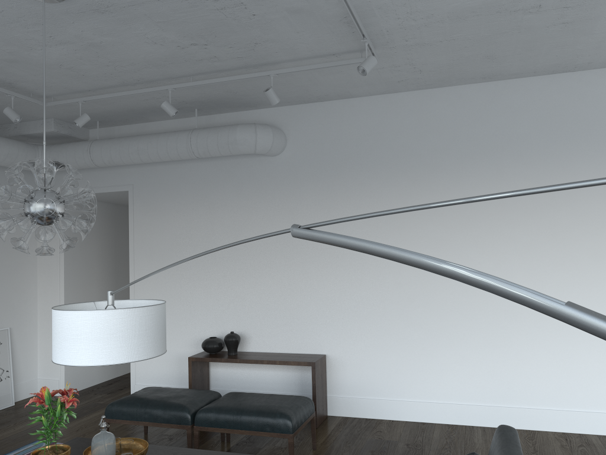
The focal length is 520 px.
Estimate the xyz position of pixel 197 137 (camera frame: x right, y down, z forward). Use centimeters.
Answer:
(-109, -93, 543)

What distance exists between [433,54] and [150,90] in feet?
8.16

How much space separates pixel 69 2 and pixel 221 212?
9.51ft

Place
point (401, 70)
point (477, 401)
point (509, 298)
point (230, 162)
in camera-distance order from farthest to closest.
point (230, 162), point (477, 401), point (401, 70), point (509, 298)

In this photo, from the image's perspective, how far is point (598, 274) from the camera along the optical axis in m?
4.63

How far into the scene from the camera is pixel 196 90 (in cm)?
501

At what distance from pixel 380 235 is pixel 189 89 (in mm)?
2331

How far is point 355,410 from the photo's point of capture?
524cm

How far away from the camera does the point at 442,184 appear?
16.6 ft

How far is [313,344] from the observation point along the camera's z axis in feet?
17.8

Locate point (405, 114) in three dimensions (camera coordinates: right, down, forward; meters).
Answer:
(1.02, -1.12, 5.21)

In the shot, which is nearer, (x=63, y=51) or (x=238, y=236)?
(x=63, y=51)

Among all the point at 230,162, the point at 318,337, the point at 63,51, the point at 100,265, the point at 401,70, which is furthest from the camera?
the point at 100,265

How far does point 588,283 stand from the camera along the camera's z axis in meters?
4.65

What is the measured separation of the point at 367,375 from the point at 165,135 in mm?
3244

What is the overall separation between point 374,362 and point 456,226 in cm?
156

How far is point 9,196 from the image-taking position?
2.76m

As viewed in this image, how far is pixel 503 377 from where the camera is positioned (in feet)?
15.9

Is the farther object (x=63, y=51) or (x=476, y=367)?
(x=476, y=367)

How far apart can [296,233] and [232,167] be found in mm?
4710

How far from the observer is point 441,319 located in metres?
5.03

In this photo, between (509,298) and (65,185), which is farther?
(65,185)

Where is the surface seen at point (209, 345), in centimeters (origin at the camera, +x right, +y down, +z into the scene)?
(-97, 122, 544)
